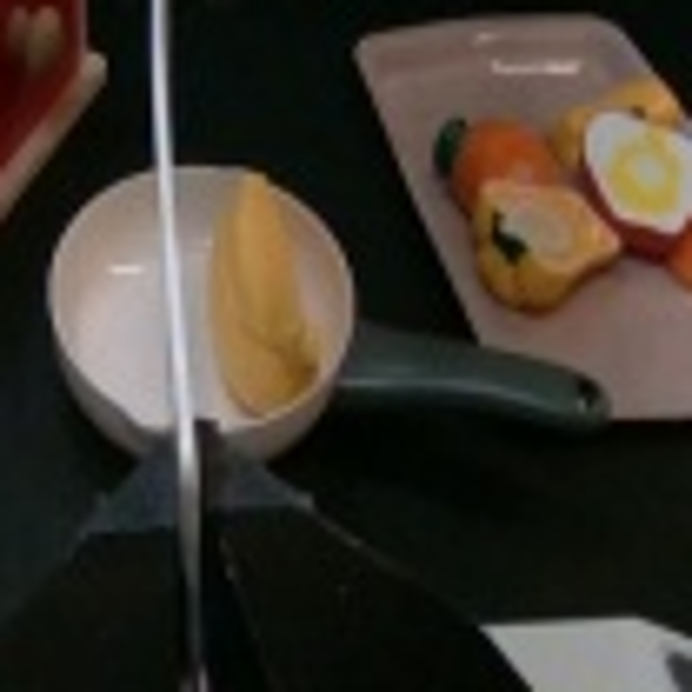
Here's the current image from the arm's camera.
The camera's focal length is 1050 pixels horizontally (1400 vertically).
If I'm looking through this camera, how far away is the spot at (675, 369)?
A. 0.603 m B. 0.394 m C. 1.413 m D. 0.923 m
B
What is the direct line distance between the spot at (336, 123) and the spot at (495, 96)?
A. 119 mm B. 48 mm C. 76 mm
C
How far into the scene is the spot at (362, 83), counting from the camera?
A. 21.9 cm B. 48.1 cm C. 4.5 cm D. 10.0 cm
B
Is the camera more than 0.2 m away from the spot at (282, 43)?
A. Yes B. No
A
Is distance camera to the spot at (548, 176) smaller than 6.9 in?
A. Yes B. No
B
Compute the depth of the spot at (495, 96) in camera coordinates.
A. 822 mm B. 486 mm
B
